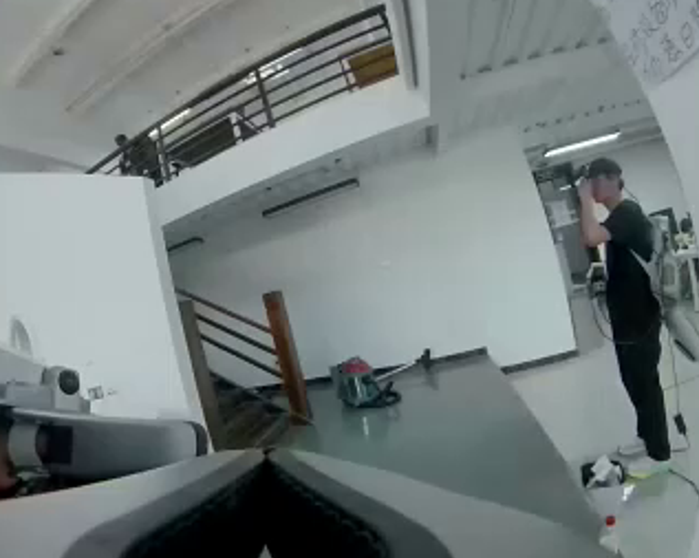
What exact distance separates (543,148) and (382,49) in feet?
9.221

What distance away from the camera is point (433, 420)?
2.524 meters

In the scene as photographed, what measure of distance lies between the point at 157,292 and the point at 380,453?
1.802 metres

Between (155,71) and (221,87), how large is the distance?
3.373 meters

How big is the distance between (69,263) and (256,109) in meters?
2.649

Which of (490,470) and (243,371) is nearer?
(490,470)

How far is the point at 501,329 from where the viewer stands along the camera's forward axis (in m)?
3.835

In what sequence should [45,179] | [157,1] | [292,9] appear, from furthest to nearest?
[292,9]
[157,1]
[45,179]

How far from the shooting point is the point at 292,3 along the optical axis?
4.527m

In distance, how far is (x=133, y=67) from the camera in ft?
14.528

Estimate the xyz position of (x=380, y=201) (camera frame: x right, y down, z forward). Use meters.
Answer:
(0.387, -0.934, 4.070)

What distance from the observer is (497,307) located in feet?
12.619

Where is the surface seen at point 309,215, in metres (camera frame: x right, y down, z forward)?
(-0.492, -0.822, 4.213)

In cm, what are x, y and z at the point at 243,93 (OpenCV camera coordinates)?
(-109.3, -207.5, 329.9)

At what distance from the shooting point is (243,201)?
4.060 meters

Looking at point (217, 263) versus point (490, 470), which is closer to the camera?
point (490, 470)

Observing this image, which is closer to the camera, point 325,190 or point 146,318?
point 146,318

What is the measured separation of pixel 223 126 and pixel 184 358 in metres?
2.802

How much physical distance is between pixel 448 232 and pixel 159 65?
5852mm

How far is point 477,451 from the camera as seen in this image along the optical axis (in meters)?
1.901

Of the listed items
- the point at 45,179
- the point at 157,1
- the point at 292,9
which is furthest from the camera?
the point at 292,9

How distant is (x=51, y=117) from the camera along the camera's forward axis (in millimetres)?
4250

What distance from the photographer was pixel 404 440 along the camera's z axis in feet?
7.507
